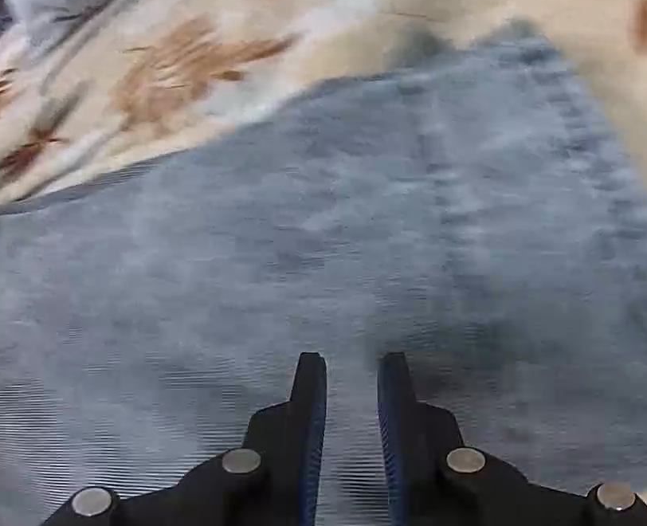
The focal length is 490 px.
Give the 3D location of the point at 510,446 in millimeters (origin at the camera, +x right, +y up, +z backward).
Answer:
(49, -49, -116)

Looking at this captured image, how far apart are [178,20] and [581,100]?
339 millimetres

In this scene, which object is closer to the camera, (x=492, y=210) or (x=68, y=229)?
(x=492, y=210)

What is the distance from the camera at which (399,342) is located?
0.478 feet

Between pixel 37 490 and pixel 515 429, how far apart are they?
7.84 inches

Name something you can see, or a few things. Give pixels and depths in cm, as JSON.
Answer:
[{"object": "pant legs", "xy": [304, 298], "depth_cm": 16.7}]

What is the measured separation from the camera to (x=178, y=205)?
212mm

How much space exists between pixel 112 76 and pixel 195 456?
1.099 ft

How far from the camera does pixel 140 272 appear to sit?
0.673 ft

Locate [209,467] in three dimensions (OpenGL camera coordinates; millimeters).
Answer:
(-19, -34, -74)

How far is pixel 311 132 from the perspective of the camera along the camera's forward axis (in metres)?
0.20

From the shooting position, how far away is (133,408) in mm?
176

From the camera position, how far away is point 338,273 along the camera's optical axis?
16.6 cm

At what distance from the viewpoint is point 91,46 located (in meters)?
0.43

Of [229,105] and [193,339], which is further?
[229,105]

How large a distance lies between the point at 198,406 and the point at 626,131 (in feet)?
0.62

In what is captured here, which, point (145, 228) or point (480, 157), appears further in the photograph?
point (145, 228)

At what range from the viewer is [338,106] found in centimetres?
19.6
